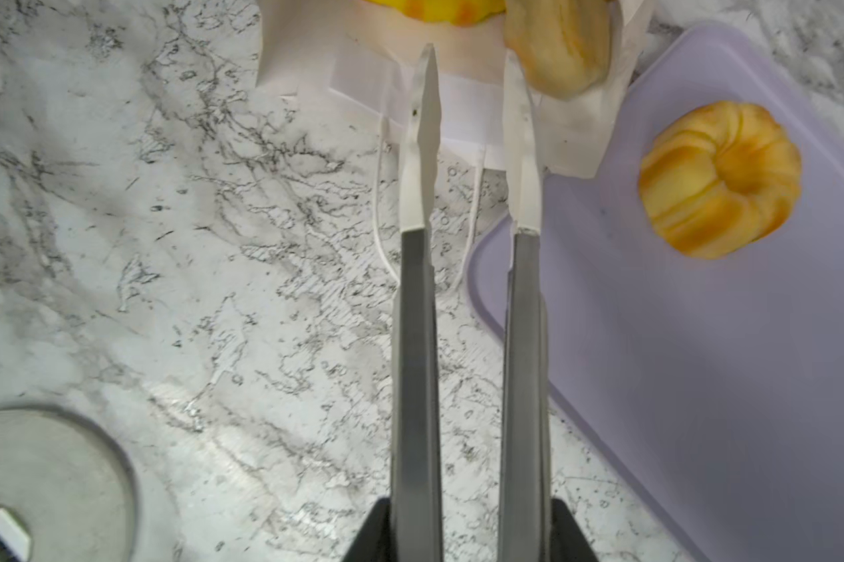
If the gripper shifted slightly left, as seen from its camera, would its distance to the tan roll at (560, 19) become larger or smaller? Larger.
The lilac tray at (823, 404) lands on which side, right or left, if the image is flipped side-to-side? Left.
